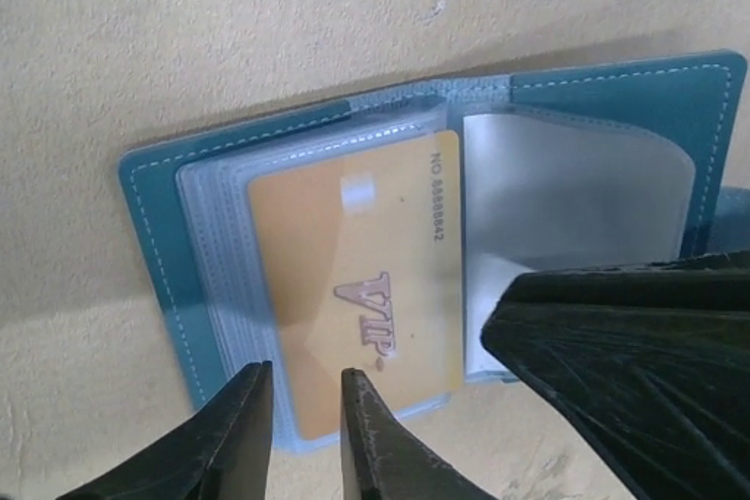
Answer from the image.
Input: To put the card holder located at [655, 104] at the gold-tan card, which way in the frame must it move? Answer with up or down.
Output: down
Input: In the photo, is the gold-tan card right or left of the card holder located at [655, 104]?
Output: left
Input: Considering the gripper fingers open to 2 centimeters, is the gold-tan card narrow enough to fit between them? True or false?
Output: false
